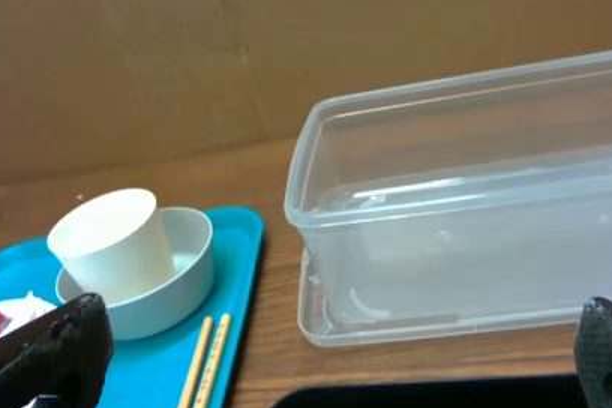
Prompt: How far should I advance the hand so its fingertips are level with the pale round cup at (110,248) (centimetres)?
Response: It's 18.8 centimetres.

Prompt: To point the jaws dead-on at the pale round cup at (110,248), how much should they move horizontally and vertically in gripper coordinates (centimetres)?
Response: Go 15.2 centimetres to the left and 12.3 centimetres down.

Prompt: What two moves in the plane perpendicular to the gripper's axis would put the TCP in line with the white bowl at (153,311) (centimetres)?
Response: The sideways and vertical offset from the gripper's axis to the white bowl at (153,311) is 13.1 centimetres to the left and 17.5 centimetres down.

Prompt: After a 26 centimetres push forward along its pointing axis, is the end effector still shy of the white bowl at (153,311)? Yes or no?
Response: no

